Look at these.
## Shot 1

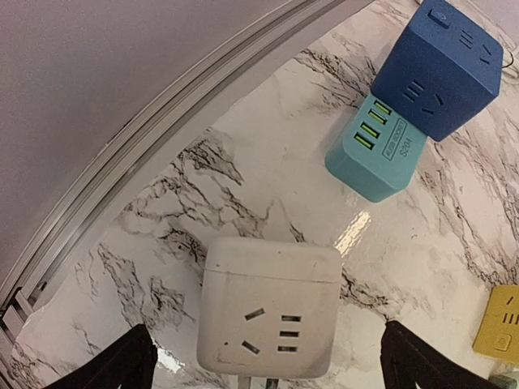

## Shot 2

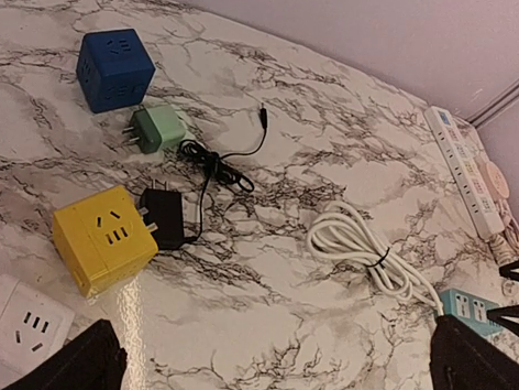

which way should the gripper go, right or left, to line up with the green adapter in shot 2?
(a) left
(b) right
(a) left
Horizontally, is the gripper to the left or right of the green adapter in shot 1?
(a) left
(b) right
(a) left
